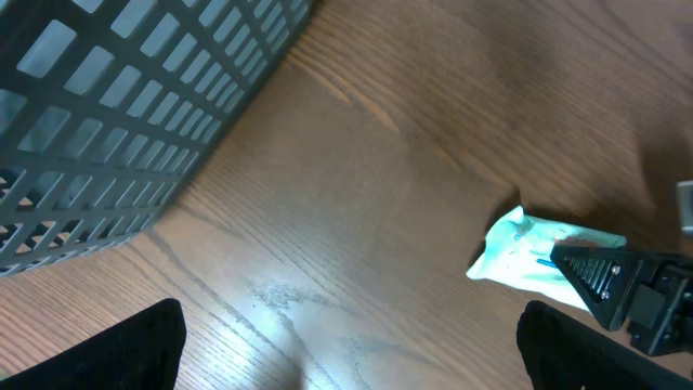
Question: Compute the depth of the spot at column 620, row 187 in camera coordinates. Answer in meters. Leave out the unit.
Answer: 0.358

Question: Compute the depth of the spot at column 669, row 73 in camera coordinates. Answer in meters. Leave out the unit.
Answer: 0.361

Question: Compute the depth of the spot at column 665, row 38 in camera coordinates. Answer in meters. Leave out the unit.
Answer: 0.363

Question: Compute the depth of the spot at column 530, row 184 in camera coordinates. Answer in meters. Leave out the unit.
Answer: 0.363

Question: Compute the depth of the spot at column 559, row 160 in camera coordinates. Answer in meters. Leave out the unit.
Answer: 0.363

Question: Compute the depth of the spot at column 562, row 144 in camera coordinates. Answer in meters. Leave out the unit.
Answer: 0.363

